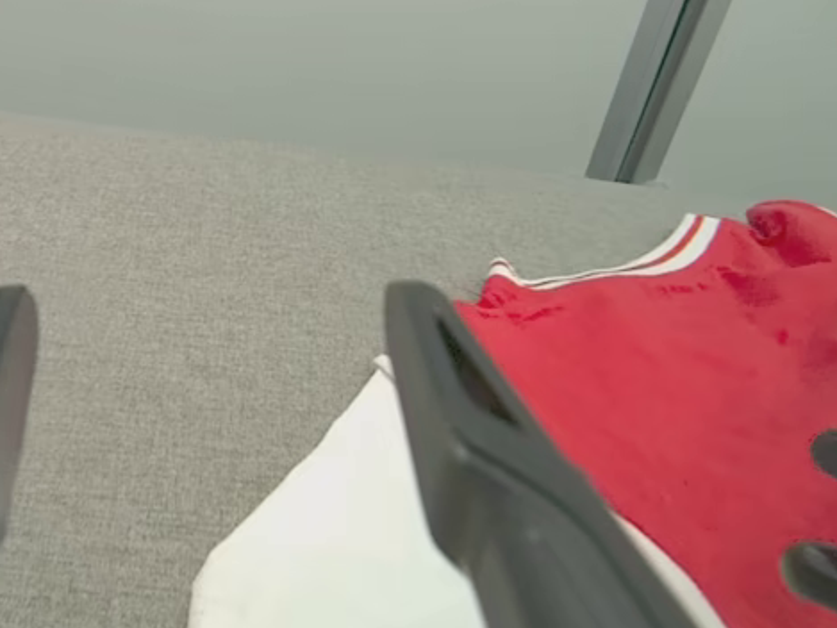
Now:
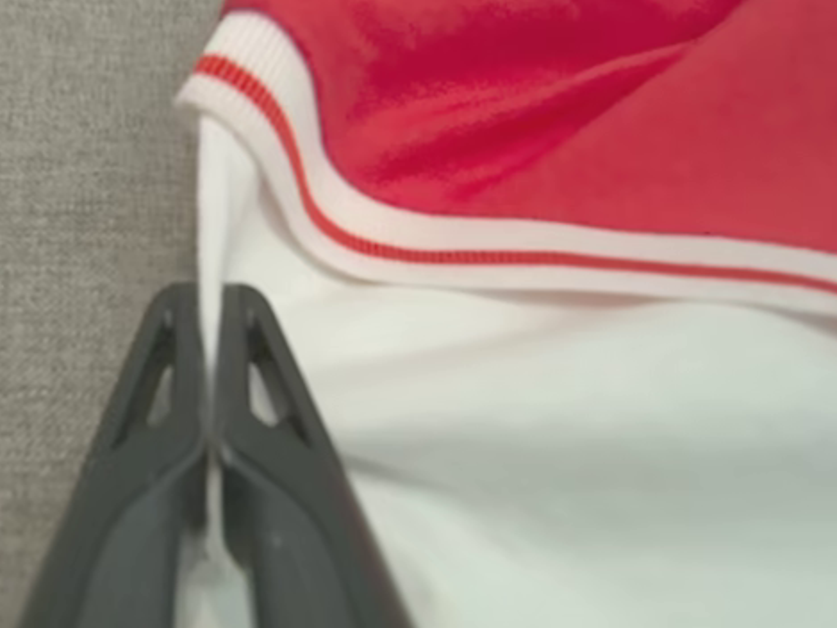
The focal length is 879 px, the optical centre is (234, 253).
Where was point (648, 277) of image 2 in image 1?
hidden
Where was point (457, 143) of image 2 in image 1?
hidden
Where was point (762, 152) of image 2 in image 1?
[654, 477]
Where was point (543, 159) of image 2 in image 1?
hidden
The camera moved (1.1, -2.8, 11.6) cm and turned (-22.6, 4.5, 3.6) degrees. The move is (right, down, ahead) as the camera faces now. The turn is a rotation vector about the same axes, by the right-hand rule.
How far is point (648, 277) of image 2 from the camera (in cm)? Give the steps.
In image 1: hidden, so can't triangulate
Depth by eye ≈ 13.1 cm
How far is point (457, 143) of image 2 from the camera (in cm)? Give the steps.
In image 1: hidden, so can't triangulate
Depth by eye ≈ 14.7 cm
